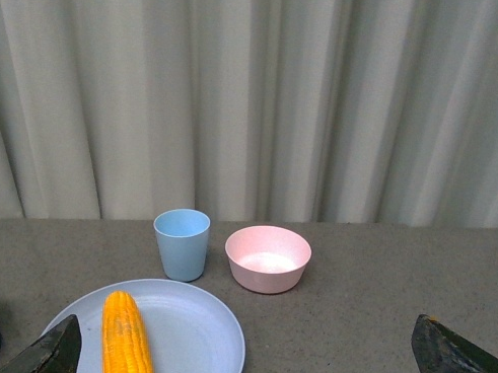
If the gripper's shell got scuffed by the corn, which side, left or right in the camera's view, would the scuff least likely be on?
right
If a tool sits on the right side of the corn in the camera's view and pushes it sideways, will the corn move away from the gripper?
yes
